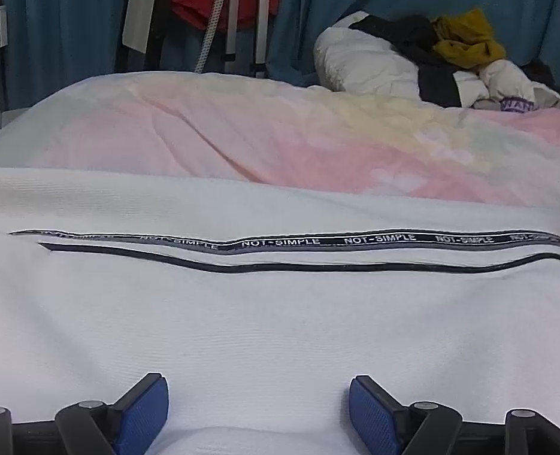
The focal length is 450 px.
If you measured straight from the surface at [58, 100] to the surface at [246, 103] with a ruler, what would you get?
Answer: 238 millimeters
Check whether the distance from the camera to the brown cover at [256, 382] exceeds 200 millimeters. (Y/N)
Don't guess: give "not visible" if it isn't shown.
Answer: not visible
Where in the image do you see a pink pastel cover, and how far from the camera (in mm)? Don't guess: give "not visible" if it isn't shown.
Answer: [317, 132], 485 millimeters
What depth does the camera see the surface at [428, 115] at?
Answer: 608 millimeters
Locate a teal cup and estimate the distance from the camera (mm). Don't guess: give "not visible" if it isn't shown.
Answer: not visible
